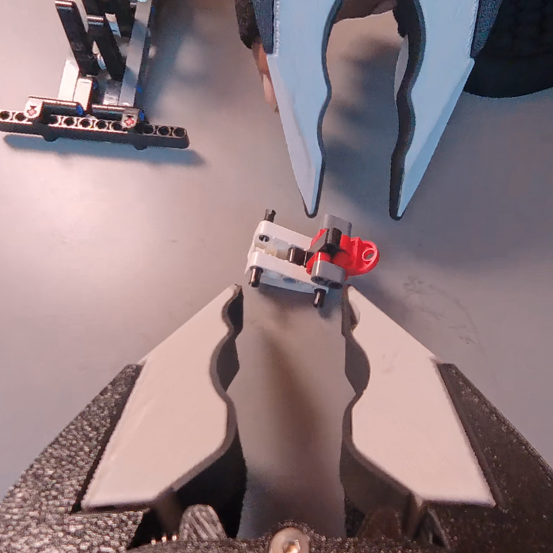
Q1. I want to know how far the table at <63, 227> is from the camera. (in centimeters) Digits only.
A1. 18.8

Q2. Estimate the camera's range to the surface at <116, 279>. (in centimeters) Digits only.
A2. 17.5

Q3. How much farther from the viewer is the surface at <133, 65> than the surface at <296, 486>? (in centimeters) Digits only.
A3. 9.0

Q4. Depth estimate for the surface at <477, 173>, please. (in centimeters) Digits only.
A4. 20.8

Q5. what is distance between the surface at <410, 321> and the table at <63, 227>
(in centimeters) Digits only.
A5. 17.8

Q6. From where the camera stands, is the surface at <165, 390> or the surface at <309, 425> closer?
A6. surface at <165, 390>

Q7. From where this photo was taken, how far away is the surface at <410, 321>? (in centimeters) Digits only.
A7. 16.6

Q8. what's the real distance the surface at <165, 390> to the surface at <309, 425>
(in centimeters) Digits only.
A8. 8.1

